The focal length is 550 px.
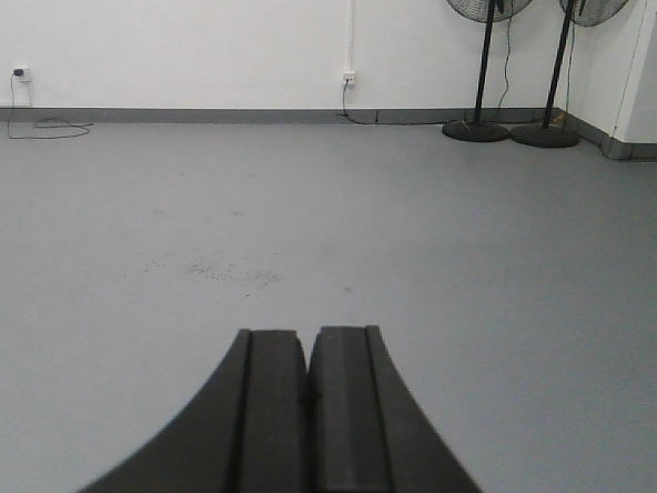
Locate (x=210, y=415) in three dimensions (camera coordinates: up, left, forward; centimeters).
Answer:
(-3.4, 2.4, 11.0)

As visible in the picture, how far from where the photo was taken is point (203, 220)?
2305 millimetres

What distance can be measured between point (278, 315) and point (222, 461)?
163.9 centimetres

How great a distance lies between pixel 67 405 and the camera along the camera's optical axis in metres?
1.369

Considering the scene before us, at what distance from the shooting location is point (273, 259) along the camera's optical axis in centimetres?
203.2

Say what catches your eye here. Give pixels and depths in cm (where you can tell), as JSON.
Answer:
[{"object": "socket", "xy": [350, 78], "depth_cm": 346.2}, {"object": "white wall", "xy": [188, 41], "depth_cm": 332.9}, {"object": "loose cable", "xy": [48, 124]}]

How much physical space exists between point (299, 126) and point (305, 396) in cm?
352.4

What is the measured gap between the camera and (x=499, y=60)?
11.358 feet

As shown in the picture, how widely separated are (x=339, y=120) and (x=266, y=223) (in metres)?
1.550

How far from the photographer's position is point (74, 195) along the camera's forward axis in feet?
8.221

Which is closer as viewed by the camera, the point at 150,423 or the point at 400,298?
the point at 150,423

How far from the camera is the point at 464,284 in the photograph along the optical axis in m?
1.906

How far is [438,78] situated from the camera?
3.516 meters

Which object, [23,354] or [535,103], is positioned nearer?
[23,354]

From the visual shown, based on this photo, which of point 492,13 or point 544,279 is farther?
point 492,13

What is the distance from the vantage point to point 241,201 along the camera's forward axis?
2488 mm

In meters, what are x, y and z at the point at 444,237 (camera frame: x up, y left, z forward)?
(0.040, -0.465, 2.217)

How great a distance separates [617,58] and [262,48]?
204.5 centimetres
